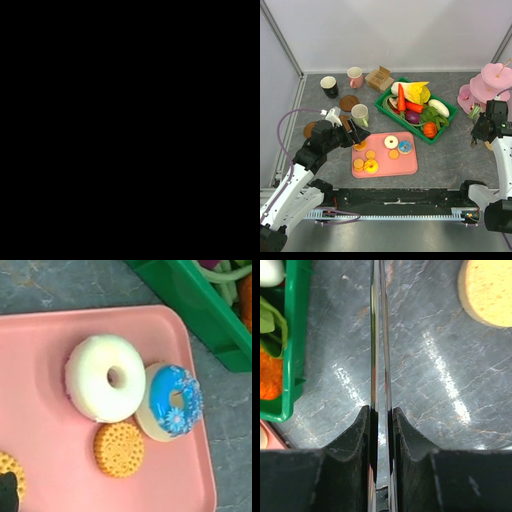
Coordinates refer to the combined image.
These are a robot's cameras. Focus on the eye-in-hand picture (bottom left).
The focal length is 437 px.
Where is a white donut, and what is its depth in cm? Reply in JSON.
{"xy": [104, 376], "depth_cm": 32.8}
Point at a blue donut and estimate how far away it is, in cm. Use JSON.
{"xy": [174, 402], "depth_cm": 38.6}
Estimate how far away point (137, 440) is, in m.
0.37
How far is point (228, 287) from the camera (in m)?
0.43
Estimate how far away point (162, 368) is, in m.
0.38
